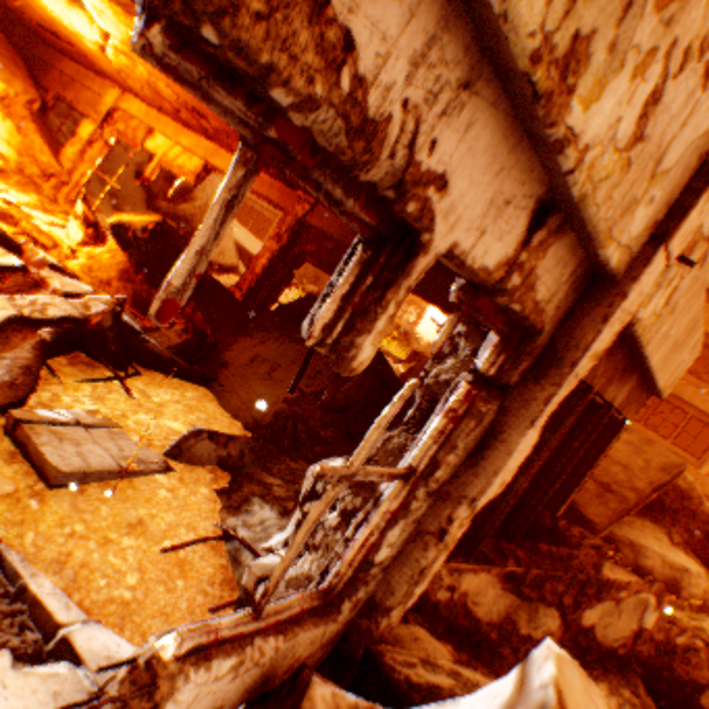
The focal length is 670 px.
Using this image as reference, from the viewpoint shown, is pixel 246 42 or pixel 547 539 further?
pixel 547 539

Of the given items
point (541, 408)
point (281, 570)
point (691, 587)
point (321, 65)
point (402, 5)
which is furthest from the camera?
point (691, 587)

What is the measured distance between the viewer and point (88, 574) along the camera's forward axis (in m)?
3.62

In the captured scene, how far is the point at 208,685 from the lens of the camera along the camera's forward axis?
2332 millimetres

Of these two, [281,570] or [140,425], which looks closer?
[281,570]

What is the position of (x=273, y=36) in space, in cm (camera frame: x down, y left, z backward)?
(-48, 13, -104)

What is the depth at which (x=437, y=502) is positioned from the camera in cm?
324

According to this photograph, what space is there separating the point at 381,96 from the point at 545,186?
0.99 meters

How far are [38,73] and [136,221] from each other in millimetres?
8113

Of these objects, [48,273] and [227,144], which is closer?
[48,273]

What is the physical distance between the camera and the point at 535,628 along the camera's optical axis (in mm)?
4566

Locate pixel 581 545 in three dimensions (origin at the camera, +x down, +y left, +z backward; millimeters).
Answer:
(1744, -2014, -6119)

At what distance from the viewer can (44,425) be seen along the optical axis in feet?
14.2

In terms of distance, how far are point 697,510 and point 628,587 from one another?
905cm

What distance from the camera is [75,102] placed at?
12.7 metres

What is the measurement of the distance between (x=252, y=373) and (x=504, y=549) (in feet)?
10.3

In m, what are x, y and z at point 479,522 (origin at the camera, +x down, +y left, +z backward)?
(1.27, -0.91, -5.00)

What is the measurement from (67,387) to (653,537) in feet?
33.3

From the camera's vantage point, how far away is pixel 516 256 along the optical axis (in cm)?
229

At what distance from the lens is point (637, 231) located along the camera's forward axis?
2861 mm

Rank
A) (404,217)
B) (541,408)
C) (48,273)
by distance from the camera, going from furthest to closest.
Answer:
(48,273) → (541,408) → (404,217)

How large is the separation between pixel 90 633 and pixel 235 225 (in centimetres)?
2190

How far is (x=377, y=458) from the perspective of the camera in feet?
11.2
